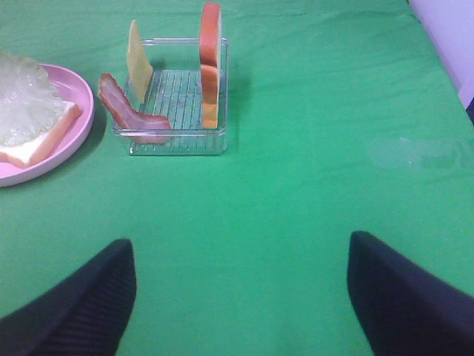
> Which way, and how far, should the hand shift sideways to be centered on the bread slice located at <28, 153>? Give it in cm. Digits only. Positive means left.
23.6
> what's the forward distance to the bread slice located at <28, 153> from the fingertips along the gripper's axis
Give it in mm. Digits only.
315
